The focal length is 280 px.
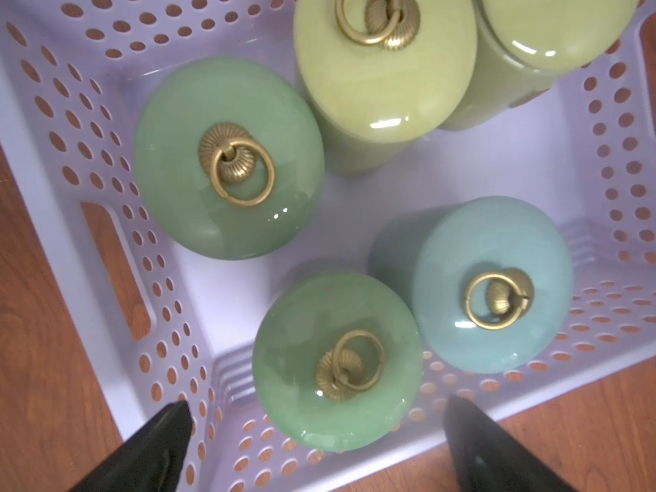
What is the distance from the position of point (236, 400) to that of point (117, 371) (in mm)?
107

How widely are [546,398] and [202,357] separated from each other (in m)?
0.206

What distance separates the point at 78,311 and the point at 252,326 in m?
0.108

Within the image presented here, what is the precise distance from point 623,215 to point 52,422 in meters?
0.454

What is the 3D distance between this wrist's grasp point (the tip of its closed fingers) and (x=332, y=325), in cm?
3.4

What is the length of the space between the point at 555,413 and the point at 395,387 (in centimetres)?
21.4

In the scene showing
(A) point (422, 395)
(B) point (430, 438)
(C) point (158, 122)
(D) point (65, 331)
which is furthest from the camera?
(D) point (65, 331)

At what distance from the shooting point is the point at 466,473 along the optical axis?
0.083 m

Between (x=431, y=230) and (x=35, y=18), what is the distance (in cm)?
21.3

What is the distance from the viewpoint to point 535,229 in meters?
0.127

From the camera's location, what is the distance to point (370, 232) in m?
0.212

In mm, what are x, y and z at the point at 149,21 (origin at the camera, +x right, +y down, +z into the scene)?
(-103, -122, 158)

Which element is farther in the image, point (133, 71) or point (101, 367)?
point (133, 71)

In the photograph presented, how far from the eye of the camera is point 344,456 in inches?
5.56

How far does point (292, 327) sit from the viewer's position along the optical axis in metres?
0.124

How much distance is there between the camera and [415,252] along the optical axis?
13.5 centimetres

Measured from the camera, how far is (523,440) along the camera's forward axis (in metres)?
0.239

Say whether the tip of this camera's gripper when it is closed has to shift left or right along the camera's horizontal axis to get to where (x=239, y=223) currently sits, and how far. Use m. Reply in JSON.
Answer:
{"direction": "left", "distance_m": 0.035}

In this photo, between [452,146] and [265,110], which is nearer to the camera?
[265,110]

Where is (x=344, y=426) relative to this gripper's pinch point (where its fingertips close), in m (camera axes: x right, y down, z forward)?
(0.010, 0.025, 0.030)

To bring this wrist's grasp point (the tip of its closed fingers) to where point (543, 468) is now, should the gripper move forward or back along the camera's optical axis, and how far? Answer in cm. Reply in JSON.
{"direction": "back", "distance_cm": 3.1}

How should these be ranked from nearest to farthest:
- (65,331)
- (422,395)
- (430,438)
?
1. (430,438)
2. (422,395)
3. (65,331)

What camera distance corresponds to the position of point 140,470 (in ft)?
0.214

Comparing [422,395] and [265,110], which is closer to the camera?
[265,110]

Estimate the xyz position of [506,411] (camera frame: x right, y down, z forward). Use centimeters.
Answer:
(9.1, 7.9, 14.1)

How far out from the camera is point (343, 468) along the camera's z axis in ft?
0.447

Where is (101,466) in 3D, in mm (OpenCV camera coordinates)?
(-53, 48, 62)
